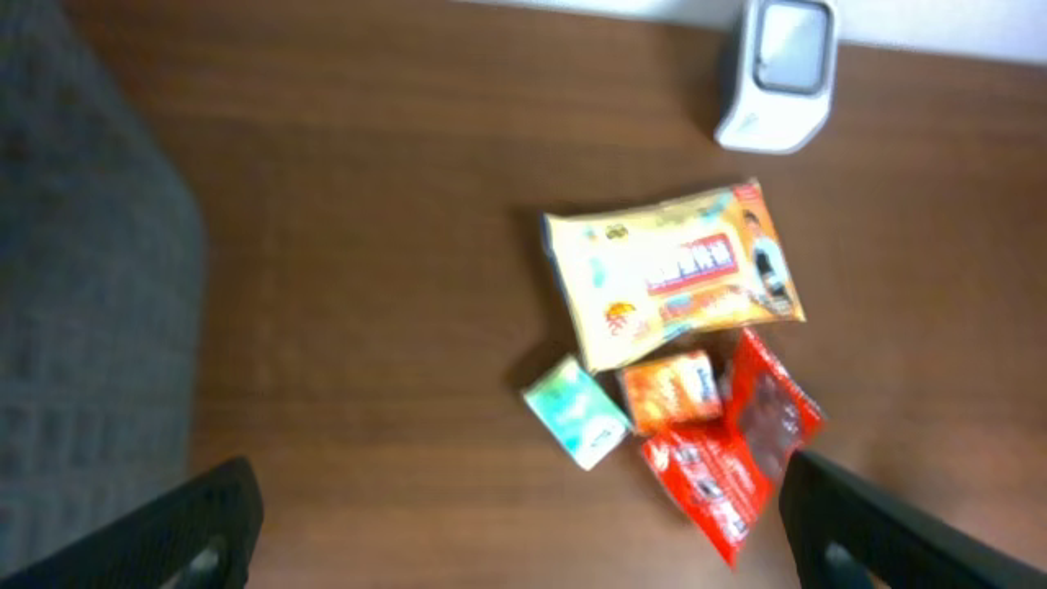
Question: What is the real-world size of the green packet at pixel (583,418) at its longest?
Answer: 7.9 centimetres

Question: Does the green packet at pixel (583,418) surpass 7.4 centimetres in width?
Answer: No

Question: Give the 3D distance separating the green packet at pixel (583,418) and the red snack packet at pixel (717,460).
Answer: 10.6 centimetres

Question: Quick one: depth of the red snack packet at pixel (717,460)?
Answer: 40.4 centimetres

